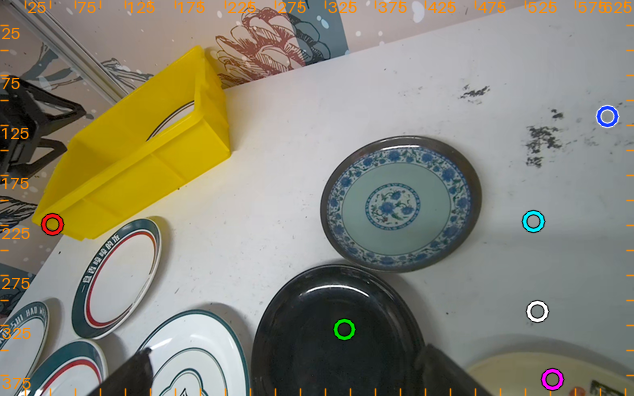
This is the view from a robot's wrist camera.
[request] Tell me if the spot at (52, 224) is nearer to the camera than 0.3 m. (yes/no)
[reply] No.
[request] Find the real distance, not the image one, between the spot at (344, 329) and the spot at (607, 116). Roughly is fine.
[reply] As the crow flies, the spot at (344, 329) to the spot at (607, 116) is 0.29 m.
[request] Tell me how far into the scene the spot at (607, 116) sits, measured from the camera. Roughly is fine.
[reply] The spot at (607, 116) is at a depth of 0.27 m.
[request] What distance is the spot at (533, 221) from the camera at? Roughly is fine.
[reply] The spot at (533, 221) appears at a camera distance of 0.25 m.
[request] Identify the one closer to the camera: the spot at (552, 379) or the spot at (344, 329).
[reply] Of the spot at (344, 329) and the spot at (552, 379), the one nearer the lens is the spot at (552, 379).
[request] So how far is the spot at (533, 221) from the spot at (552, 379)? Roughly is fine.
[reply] Measured point to point, the spot at (533, 221) and the spot at (552, 379) are 0.11 m apart.
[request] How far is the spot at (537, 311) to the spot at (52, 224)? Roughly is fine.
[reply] As the crow flies, the spot at (537, 311) to the spot at (52, 224) is 0.66 m.
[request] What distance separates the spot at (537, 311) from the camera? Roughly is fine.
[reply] From the viewpoint of this photo, the spot at (537, 311) is 0.21 m away.
